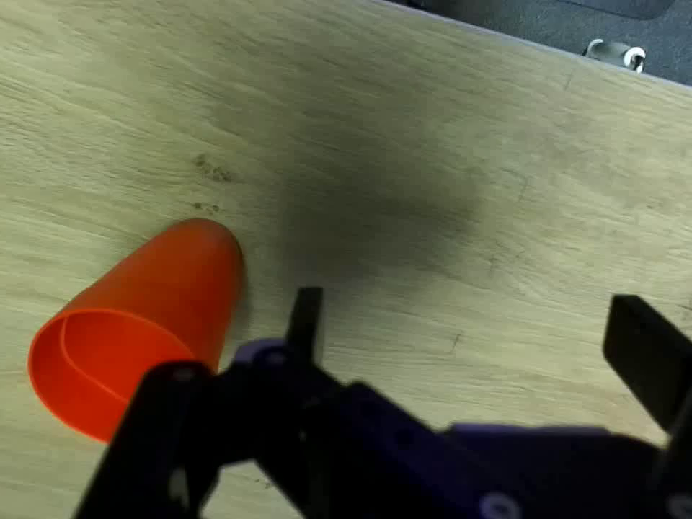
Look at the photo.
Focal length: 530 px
The image puts the point at 430,225 at a depth of 35 centimetres.
Measured from the camera, the point at 376,342 is 39 centimetres away.
The point at 629,321 sits 14 centimetres from the camera.
Along the camera's viewing axis, the point at 654,385 is 13 centimetres out.
